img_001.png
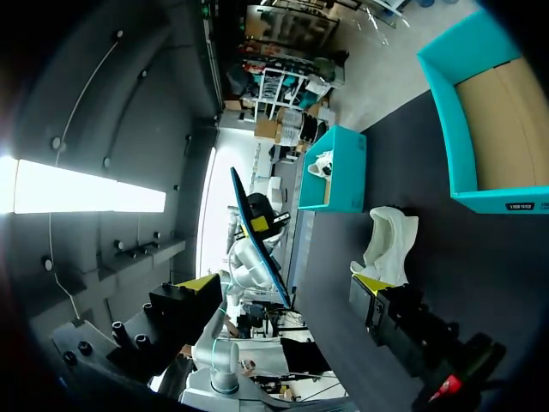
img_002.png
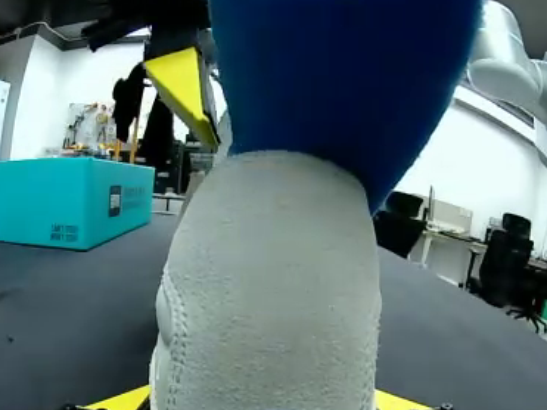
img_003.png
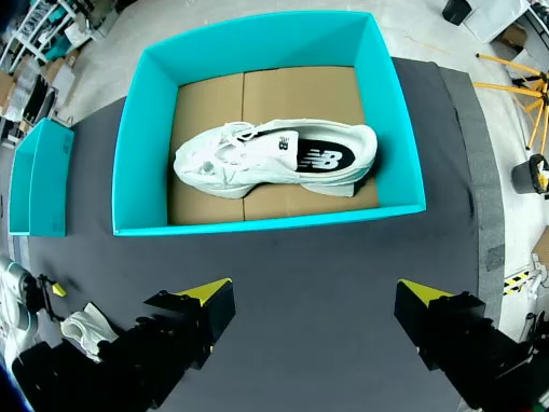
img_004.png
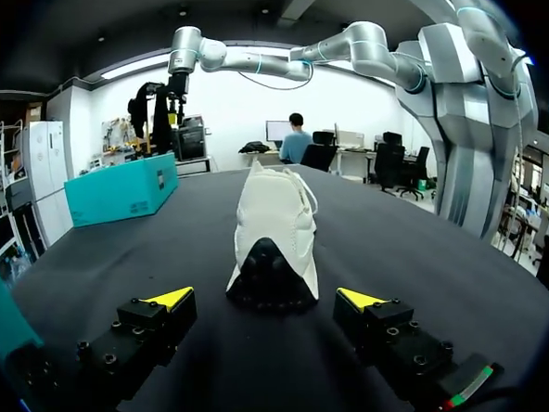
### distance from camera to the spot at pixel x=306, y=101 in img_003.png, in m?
0.36

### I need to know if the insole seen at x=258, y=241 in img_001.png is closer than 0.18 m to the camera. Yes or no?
No.

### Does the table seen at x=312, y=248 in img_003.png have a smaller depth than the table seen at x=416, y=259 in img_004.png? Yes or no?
No.

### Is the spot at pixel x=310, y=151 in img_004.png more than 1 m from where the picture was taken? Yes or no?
Yes.

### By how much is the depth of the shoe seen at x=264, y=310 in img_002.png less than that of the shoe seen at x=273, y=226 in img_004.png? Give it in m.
0.08

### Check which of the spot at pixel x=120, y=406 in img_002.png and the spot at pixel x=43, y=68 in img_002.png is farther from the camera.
spot at pixel x=43, y=68 in img_002.png

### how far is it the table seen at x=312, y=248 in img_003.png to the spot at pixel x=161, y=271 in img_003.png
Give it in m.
0.28

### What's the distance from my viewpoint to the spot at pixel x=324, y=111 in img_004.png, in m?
3.28

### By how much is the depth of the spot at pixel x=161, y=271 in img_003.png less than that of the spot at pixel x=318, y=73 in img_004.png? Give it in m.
2.66

